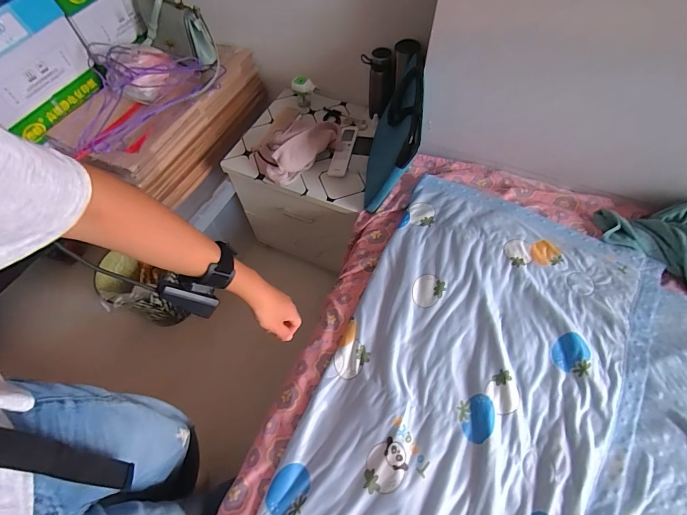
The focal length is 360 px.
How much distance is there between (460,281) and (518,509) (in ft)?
1.288

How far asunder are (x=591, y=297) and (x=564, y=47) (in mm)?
548

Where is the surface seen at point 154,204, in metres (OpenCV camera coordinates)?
(-0.190, -0.054, 0.362)

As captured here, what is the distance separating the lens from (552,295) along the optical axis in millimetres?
730

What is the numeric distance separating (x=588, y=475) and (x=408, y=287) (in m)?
0.424

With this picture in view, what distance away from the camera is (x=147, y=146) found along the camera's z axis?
0.963m

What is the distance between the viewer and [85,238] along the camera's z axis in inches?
12.83

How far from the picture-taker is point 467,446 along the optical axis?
23.96 inches

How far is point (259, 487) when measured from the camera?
61.5cm

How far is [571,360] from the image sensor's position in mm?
662

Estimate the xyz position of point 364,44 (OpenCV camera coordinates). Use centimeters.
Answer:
(7.9, -81.0, 136.9)

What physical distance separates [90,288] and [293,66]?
1.175 metres

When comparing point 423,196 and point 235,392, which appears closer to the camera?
point 423,196

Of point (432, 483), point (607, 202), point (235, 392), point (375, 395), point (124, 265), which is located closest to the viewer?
point (432, 483)

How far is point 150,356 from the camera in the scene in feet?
4.653

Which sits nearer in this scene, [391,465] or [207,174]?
[391,465]

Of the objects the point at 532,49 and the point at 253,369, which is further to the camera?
the point at 253,369

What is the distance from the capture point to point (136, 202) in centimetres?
34.5

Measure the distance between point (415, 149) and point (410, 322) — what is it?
0.344 m

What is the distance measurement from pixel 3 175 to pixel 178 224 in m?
0.158

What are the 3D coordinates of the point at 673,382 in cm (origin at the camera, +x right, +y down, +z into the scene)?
(58.3, 22.2, 63.7)

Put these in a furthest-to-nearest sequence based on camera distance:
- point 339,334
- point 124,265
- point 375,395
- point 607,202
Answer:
point 124,265 → point 607,202 → point 339,334 → point 375,395

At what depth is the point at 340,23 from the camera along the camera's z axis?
52.34 inches
